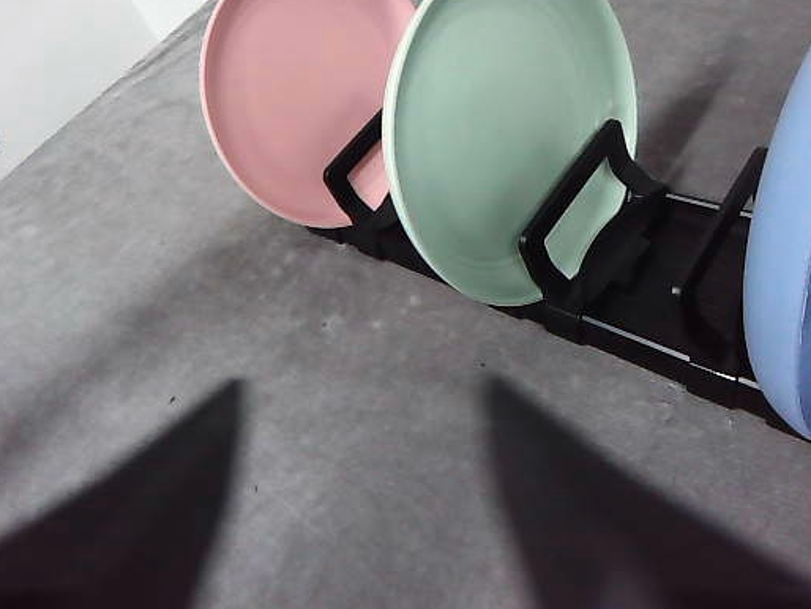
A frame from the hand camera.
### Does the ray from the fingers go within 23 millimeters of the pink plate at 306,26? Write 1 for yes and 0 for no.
0

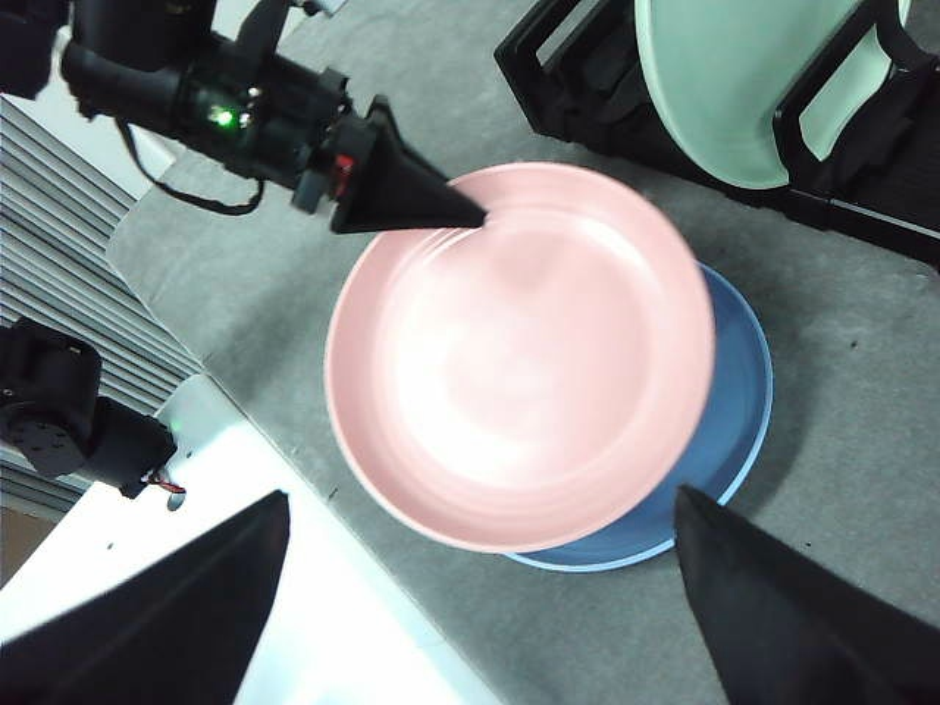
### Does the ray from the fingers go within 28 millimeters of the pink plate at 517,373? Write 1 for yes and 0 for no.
0

